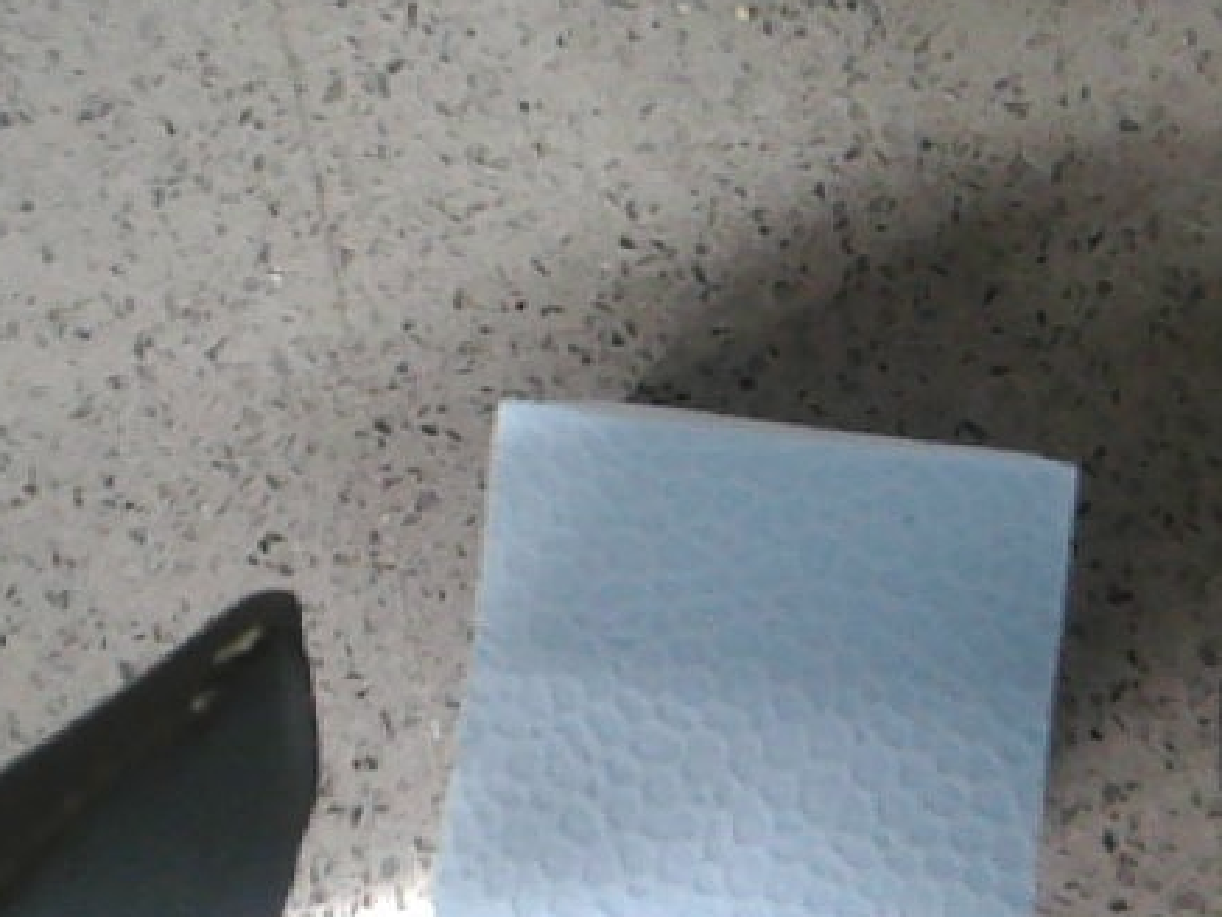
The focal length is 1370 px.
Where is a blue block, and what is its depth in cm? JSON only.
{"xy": [753, 756], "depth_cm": 13.7}
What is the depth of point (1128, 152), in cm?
20.0
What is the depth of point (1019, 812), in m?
0.135
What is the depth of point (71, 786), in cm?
8.4
